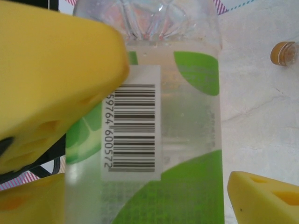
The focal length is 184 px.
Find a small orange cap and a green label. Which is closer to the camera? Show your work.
Small orange cap: pixel (284, 53), depth ≈ 31.1 cm
Green label: pixel (196, 186), depth ≈ 6.2 cm
Compare the depths: 6.2 < 31.1
Answer: green label
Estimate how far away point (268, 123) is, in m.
0.317
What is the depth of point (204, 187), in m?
0.063
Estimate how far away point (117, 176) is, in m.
0.058
